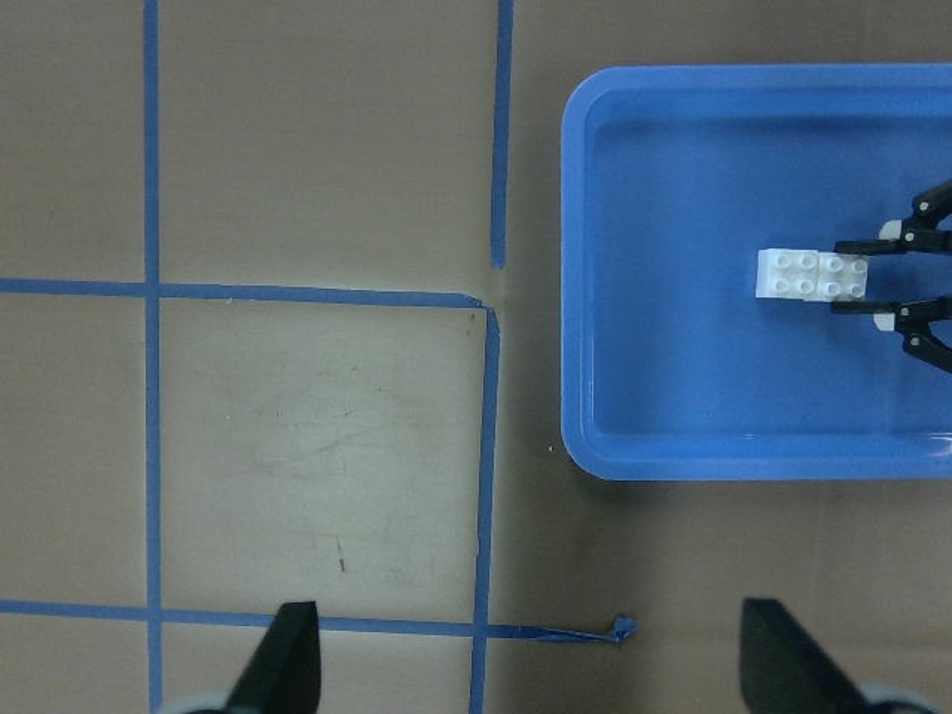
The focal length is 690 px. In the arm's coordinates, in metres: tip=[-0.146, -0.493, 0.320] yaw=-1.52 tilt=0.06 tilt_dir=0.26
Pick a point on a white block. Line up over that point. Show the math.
White block: at (811, 275)
Going straight down, the gripper lands at: (507, 414)
Gap right in the picture ≈ 0.201 m
Gap up in the picture ≈ 0.091 m
Picture right, in the arm's axes = (cos(yaw), sin(yaw)) = (cos(-1.52), sin(-1.52)) = (0.051, -0.999)
Picture up, in the arm's axes = (-sin(yaw), cos(yaw)) = (0.999, 0.051)
Move = gap right · picture right + gap up · picture up = 0.201 · (0.051, -0.999) + 0.091 · (0.999, 0.051) = (0.101, -0.196) m
Goal = tip + move = (-0.146, -0.493) + (0.101, -0.196) = (-0.045, -0.689) m
Length of the move = √(0.101² + (-0.196)²) = 0.220 m
Already lined up (within 0.02 m)? 0.220 ≥ 0.02, so no
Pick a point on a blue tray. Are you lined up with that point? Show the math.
Blue tray: at (699, 167)
Going straight down, the gripper lands at: (507, 414)
Gap right in the picture ≈ 0.134 m
Gap up in the picture ≈ 0.166 m
Picture right, in the arm's axes = (cos(yaw), sin(yaw)) = (cos(-1.52), sin(-1.52)) = (0.051, -0.999)
Picture up, in the arm's axes = (-sin(yaw), cos(yaw)) = (0.999, 0.051)
Move = gap right · picture right + gap up · picture up = 0.134 · (0.051, -0.999) + 0.166 · (0.999, 0.051) = (0.173, -0.125) m
Goal = tip + move = (-0.146, -0.493) + (0.173, -0.125) = (0.027, -0.618) m
Length of the move = √(0.173² + (-0.125)²) = 0.213 m
Lined up (within 0.02 m)? 0.213 ≥ 0.02, so no
